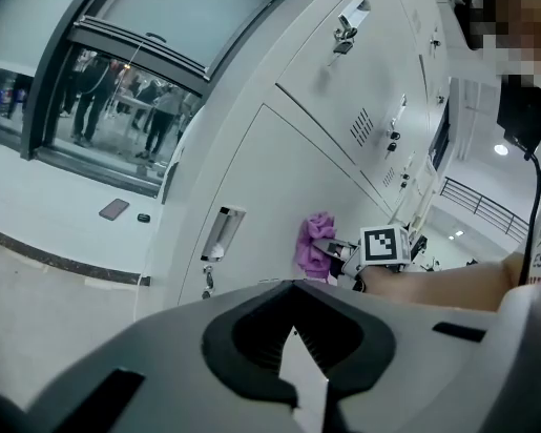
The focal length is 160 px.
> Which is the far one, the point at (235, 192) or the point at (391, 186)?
It would be the point at (391, 186).
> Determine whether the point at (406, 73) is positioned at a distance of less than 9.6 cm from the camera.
No.
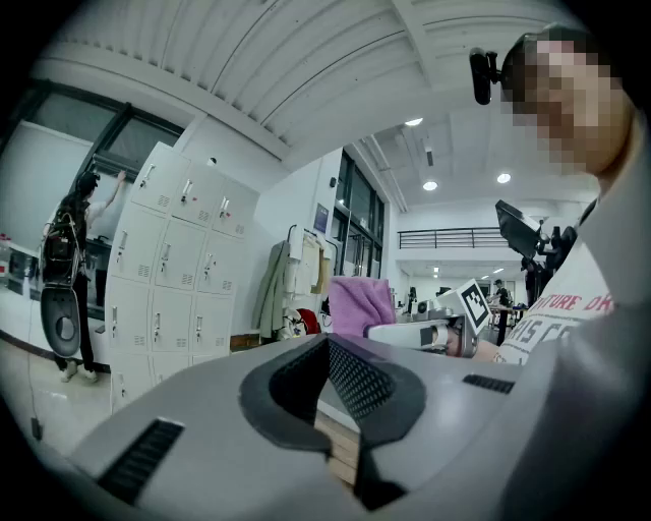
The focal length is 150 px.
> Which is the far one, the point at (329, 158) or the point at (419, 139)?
It would be the point at (419, 139).
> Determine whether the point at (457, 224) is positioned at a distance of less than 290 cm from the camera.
No.
